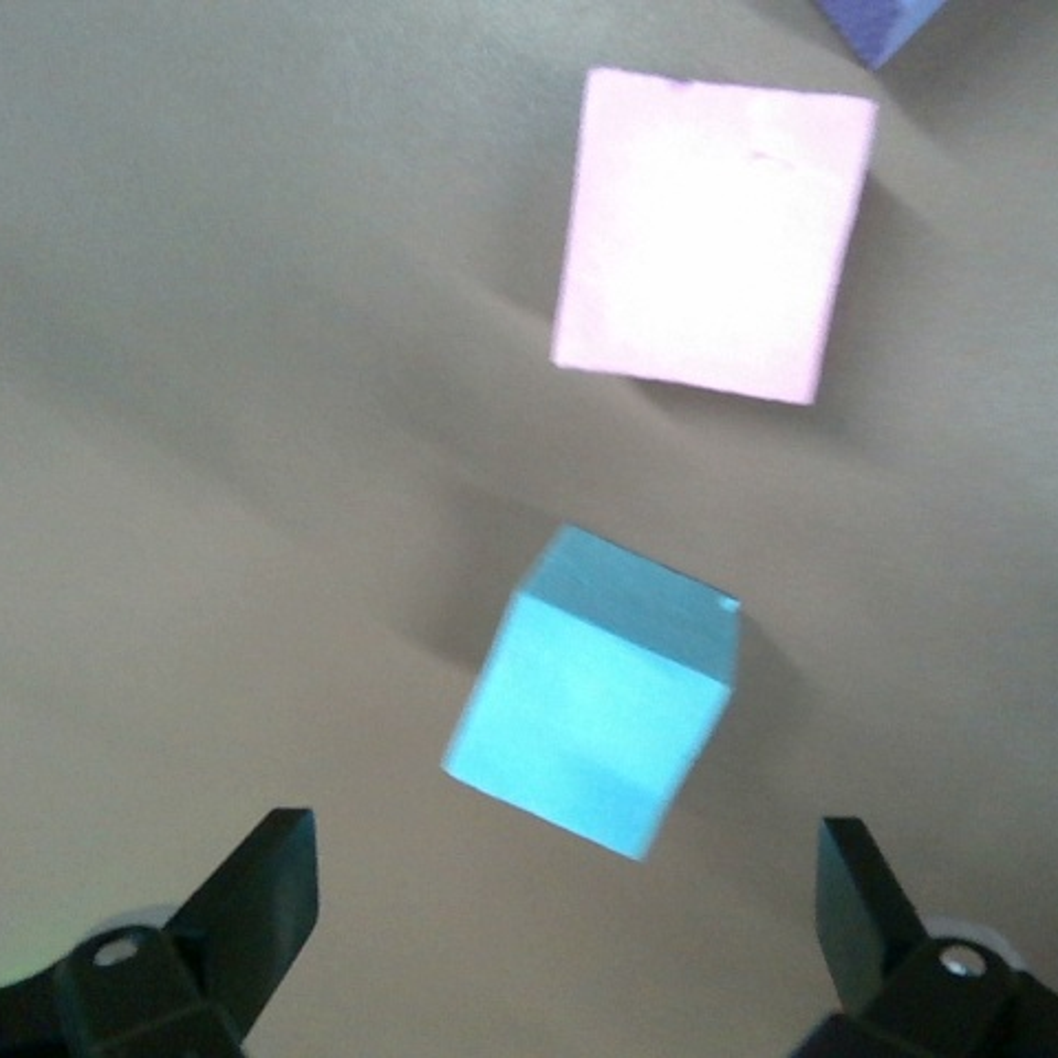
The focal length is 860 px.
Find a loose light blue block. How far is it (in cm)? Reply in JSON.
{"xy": [596, 717], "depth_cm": 22.2}
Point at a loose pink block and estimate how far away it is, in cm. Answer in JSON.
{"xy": [717, 230], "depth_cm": 18.2}
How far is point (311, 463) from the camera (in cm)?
27.9
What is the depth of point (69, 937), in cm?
36.4
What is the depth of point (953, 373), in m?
0.239
